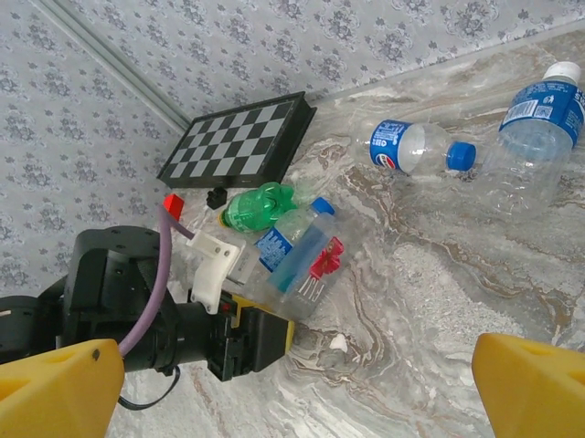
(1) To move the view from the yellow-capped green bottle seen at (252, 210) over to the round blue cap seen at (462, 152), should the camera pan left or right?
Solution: Right.
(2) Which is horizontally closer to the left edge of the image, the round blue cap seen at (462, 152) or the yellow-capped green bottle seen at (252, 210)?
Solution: The yellow-capped green bottle.
